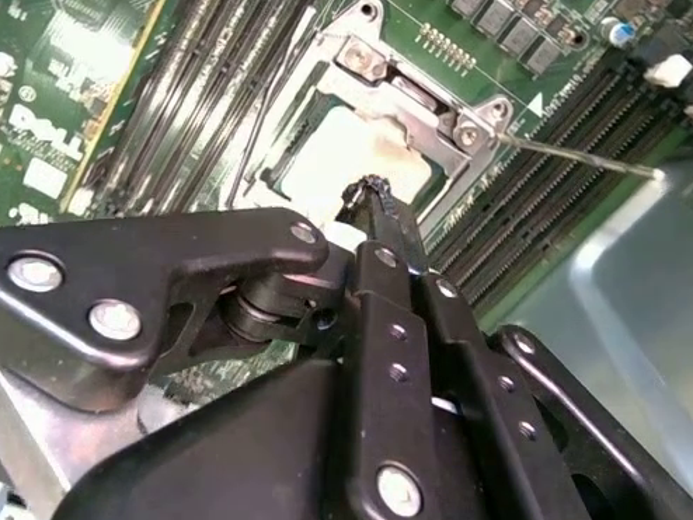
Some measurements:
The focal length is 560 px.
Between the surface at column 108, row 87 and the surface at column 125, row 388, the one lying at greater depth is the surface at column 108, row 87.
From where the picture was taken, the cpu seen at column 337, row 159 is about 7.7 in away.
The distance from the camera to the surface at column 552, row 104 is 7.6 in.
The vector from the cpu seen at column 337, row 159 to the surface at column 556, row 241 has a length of 3.7 in.
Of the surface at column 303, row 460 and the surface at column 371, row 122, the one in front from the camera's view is the surface at column 303, row 460.
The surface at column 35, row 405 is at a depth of 2.7 in.
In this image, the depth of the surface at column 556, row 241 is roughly 8.7 in.
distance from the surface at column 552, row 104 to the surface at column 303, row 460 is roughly 6.5 in
